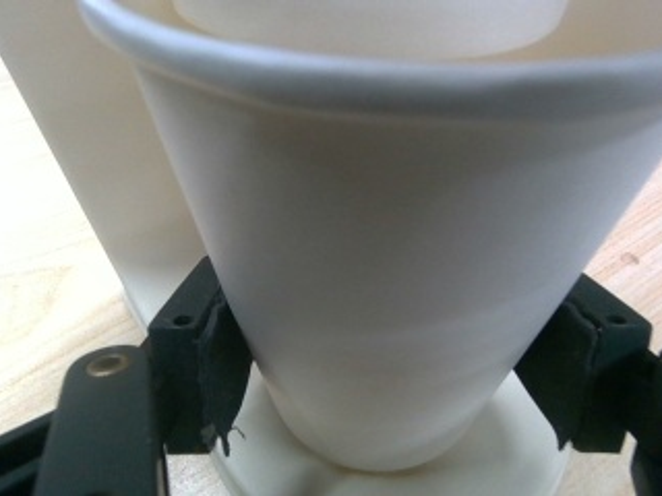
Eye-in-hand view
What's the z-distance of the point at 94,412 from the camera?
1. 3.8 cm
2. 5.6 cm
2
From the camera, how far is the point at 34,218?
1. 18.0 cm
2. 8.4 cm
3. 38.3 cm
1
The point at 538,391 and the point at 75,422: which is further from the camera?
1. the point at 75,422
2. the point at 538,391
2
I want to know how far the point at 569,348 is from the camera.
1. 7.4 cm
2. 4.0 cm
1
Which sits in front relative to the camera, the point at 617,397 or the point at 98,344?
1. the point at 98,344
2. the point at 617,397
2
